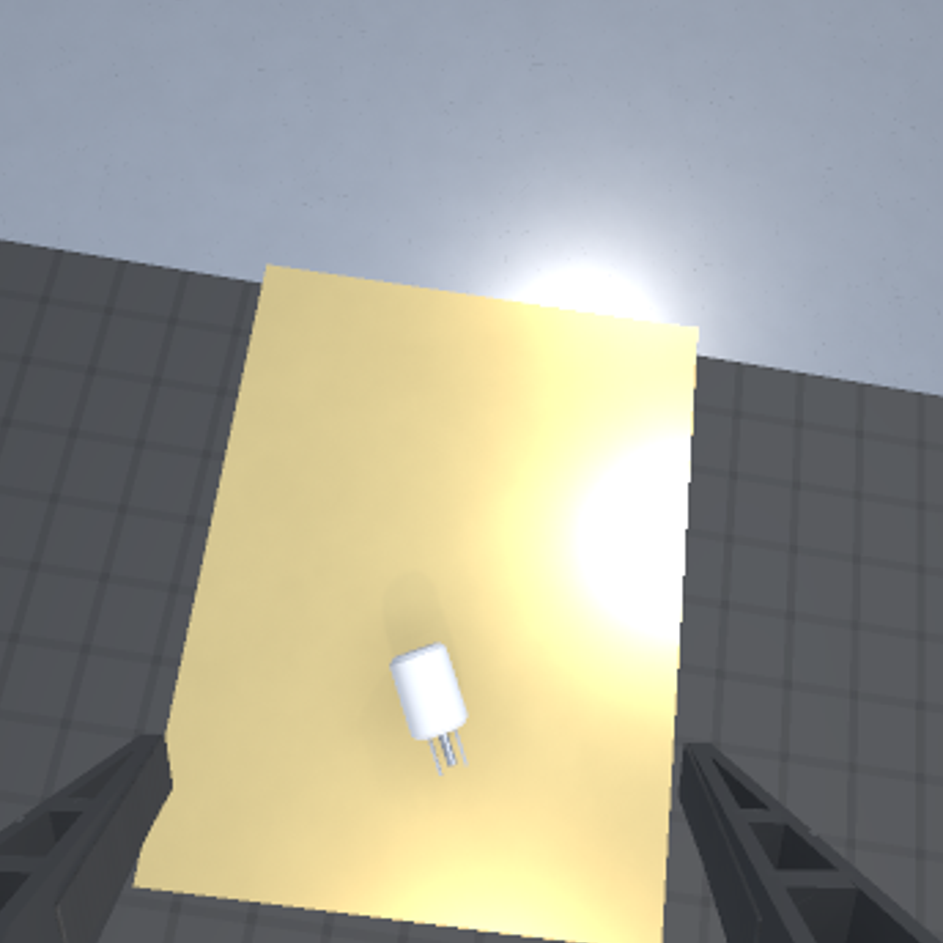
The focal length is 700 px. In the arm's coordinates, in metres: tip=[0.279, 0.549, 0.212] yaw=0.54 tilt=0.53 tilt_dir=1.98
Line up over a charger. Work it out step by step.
Charger: at (431, 697)
Spot straight below the gripper: (420, 680)
Error right in the picture ≈ 0.006 m
Error up in the picture ≈ -0.008 m
Picture right, in the arm's axes = (cos(yaw), sin(yaw)) = (cos(0.54), sin(0.54)) = (0.858, 0.514)
Picture up, in the arm's axes = (-sin(yaw), cos(yaw)) = (-0.514, 0.858)
Move = error right · picture right + error up · picture up = 0.006 · (0.858, 0.514) + (-0.008) · (-0.514, 0.858) = (0.009, -0.004) m
New position = tip + move = (0.279, 0.549) + (0.009, -0.004) = (0.288, 0.545) m
Length of the move = √(0.009² + (-0.004)²) = 0.010 m
Lined up before moving (within 0.02 m)? 0.010 < 0.02, so yes
